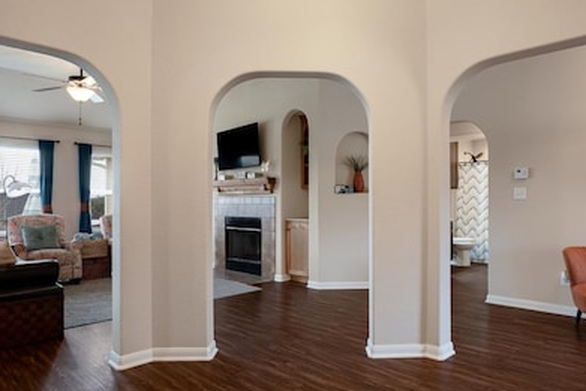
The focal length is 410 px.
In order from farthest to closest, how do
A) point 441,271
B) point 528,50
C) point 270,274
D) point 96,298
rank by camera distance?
point 270,274, point 96,298, point 441,271, point 528,50

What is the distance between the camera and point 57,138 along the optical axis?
337 inches

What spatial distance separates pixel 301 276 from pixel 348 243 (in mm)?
955

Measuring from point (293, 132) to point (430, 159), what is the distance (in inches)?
149

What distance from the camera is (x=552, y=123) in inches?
171

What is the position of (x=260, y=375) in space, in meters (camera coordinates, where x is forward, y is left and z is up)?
(2.96, 0.22, -1.29)

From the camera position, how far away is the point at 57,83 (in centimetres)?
762

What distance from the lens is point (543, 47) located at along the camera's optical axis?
261 centimetres

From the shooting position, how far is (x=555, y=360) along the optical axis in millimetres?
3039

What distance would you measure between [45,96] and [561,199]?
27.6ft

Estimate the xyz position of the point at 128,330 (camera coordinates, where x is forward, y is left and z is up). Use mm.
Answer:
(3193, 1219, -1014)

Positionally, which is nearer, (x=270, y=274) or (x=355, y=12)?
(x=355, y=12)

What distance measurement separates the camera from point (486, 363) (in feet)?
9.92

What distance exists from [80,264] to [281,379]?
16.2 feet

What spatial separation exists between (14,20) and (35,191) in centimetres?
664

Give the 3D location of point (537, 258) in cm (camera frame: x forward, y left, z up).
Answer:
(445, -282, -72)

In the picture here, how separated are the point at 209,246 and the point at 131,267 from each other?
22.9 inches

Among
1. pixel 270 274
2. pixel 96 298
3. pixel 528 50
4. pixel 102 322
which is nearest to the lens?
pixel 528 50

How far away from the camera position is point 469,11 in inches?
116

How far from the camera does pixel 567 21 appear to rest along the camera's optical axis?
2.46 meters

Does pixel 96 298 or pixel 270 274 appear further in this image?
pixel 270 274

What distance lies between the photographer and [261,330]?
3958 millimetres

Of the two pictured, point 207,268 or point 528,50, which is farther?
point 207,268
